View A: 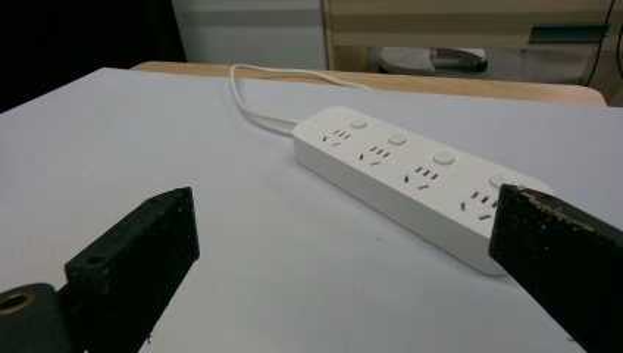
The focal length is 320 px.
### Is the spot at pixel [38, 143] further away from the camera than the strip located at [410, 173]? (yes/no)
yes

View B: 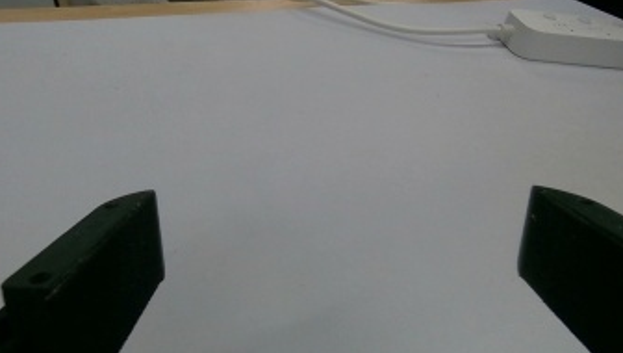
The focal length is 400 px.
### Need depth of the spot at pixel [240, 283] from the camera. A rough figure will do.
18 cm

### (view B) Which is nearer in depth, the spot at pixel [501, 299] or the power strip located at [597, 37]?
the spot at pixel [501, 299]

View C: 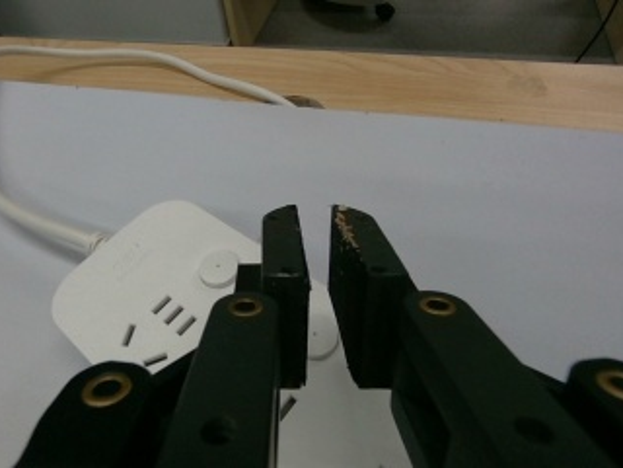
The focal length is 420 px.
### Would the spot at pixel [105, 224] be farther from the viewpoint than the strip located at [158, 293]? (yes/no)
yes

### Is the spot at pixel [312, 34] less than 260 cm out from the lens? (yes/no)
yes

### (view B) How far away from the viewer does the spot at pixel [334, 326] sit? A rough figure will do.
17 cm

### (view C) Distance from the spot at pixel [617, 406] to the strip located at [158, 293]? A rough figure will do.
12 cm

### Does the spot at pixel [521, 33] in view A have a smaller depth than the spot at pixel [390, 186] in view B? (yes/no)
no

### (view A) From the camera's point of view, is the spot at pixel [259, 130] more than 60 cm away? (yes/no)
no

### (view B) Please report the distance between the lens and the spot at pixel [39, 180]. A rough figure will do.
22 cm

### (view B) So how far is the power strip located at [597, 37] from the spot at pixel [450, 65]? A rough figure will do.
17 cm

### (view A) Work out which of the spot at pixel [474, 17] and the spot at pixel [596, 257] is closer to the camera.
the spot at pixel [596, 257]

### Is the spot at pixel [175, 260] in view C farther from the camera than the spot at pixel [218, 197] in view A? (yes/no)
no

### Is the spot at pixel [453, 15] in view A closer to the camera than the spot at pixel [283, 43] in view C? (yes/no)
yes

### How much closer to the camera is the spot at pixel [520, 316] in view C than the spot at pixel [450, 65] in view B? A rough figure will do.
23 cm

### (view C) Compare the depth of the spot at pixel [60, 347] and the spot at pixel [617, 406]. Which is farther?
the spot at pixel [60, 347]

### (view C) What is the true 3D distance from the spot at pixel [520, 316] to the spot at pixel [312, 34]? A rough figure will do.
155 cm

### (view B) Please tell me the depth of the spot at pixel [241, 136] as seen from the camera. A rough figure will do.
27 cm

